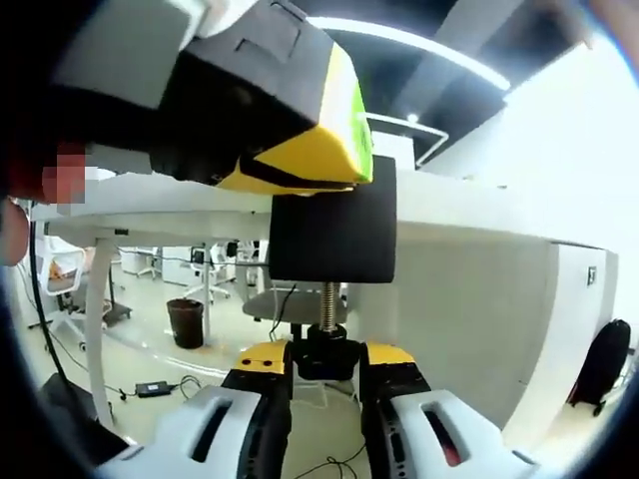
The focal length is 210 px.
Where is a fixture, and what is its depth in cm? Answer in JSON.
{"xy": [331, 239], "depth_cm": 7.5}
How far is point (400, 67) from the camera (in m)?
1.95
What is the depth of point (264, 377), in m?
0.07
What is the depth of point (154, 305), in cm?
152.7
